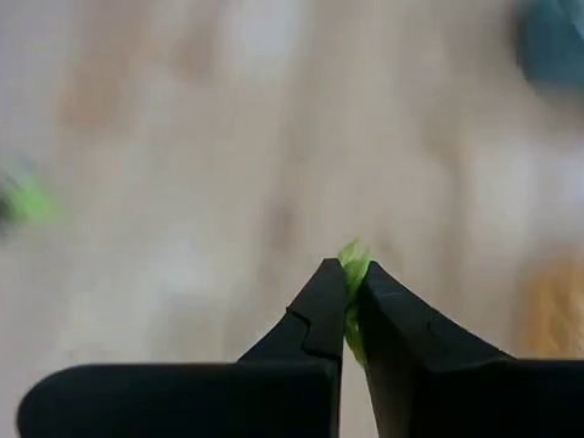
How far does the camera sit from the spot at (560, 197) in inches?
The spot at (560, 197) lies at roughly 10.2 inches from the camera.
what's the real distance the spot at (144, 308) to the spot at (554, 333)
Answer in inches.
A straight line from the spot at (144, 308) to the spot at (554, 333) would be 8.9 inches long.
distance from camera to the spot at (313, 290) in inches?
The range from the camera to the spot at (313, 290) is 3.4 inches.
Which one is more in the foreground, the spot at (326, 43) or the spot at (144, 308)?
For the spot at (326, 43) versus the spot at (144, 308), closer to the camera is the spot at (144, 308).
